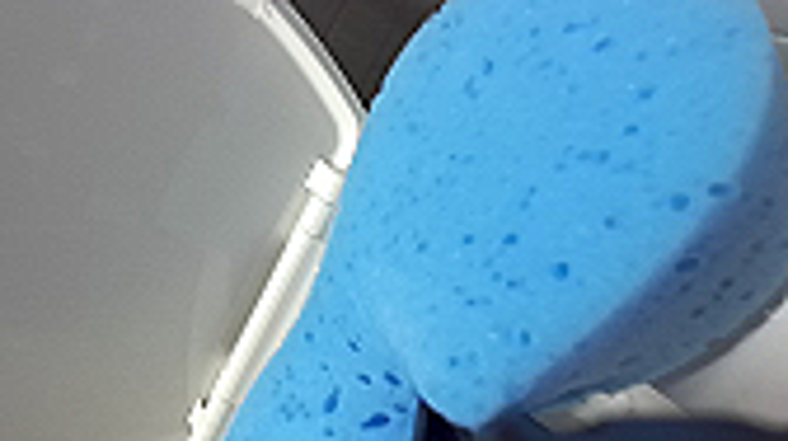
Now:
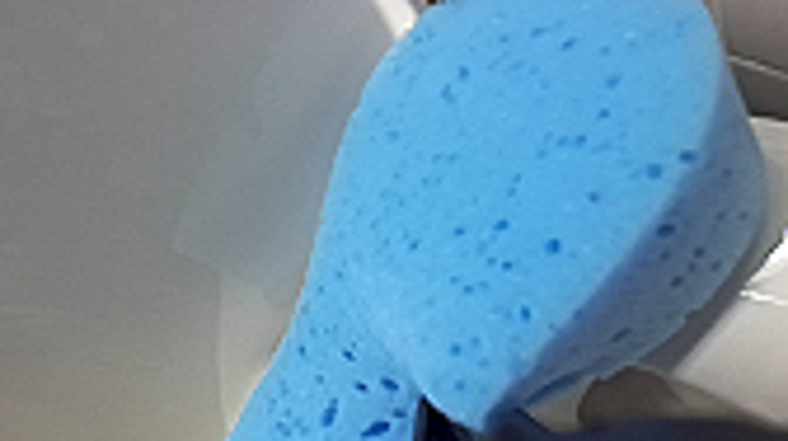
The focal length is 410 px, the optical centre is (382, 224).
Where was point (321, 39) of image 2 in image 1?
[233, 69]
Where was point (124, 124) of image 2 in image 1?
[69, 145]
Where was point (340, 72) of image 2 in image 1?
[253, 95]
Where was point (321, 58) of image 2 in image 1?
[235, 84]
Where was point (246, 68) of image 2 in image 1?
[171, 94]
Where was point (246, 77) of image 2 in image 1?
[172, 102]
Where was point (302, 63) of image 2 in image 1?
[219, 88]
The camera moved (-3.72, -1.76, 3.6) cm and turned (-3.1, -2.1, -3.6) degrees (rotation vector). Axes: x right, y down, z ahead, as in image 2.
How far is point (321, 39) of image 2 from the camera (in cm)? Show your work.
In image 1: (233, 69)
Lens distortion: small
Without the rotation = (233, 69) rotated by (3.1, 2.1, 3.6) degrees = (257, 36)
Disparity in x = 257 - 321 = -64 px
Pixels from centre = 257 - 382 = -125 px
Depth = (focal length * move right - pixels from centre * move ahead) / disparity = (410 * (-3.72) - (-125) * 3.6) / (-64) = (-1525.2 - (-450)) / (-64) = -1075.2 / (-64) = 16.8 cm
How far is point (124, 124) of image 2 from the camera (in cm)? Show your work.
In image 1: (69, 145)
Lens distortion: small
Without the rotation = (69, 145) rotated by (3.1, 2.1, 3.6) degrees = (94, 105)
Disparity in x = 94 - 124 = -30 px
Pixels from centre = 94 - 382 = -288 px
Depth = (focal length * move right - pixels from centre * move ahead) / disparity = (410 * (-3.72) - (-288) * 3.6) / (-30) = (-1525.2 - (-1036.8)) / (-30) = -488.4 / (-30) = 16.3 cm
